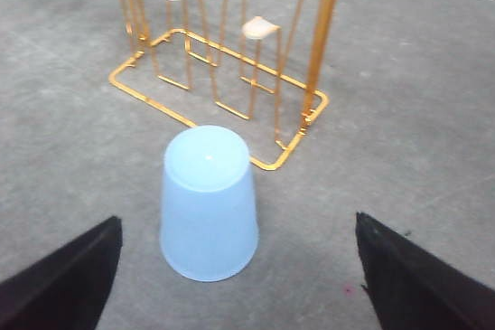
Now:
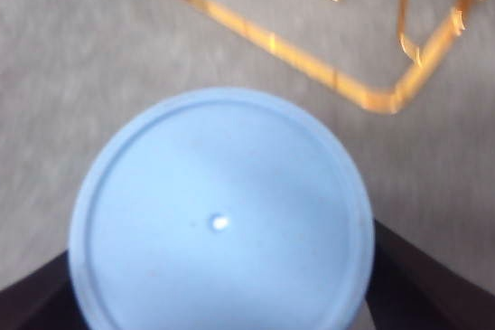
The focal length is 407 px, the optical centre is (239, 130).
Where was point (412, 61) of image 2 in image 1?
[282, 150]
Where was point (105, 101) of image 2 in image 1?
[121, 163]
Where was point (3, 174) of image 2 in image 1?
[54, 201]
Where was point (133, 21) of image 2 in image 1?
[137, 123]
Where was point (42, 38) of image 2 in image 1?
[79, 128]
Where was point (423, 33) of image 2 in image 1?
[287, 137]
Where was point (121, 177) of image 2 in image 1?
[186, 152]
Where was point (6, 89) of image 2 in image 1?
[55, 155]
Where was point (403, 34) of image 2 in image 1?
[278, 137]
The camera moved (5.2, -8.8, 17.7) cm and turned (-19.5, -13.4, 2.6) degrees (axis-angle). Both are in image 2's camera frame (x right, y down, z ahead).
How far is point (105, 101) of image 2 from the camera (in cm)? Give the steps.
Match in image 1: (121, 163)
Lens distortion: small
With the camera's turn undone = (121, 163) rotated by (19.5, 13.4, -2.6) degrees = (217, 26)
Parallax in x = 217 - 105 = 112 px
Pixels from centre = 217 - 239 = -22 px
Depth = (focal length * move right - pixels from centre * move ahead) / parallax = (407 * 5.2 - (-22) * 17.7) / 112 = (2116.4 - (-389.4)) / 112 = 2505.8 / 112 = 22.4 cm
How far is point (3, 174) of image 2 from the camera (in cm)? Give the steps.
Match in image 1: (54, 201)
Lens distortion: small
With the camera's turn undone = (54, 201) rotated by (19.5, 13.4, -2.6) degrees = (161, 66)
Parallax in x = 161 - 3 = 158 px
Pixels from centre = 161 - 239 = -78 px
Depth = (focal length * move right - pixels from centre * move ahead) / parallax = (407 * 5.2 - (-78) * 17.7) / 158 = (2116.4 - (-1380.6)) / 158 = 3497 / 158 = 22.1 cm
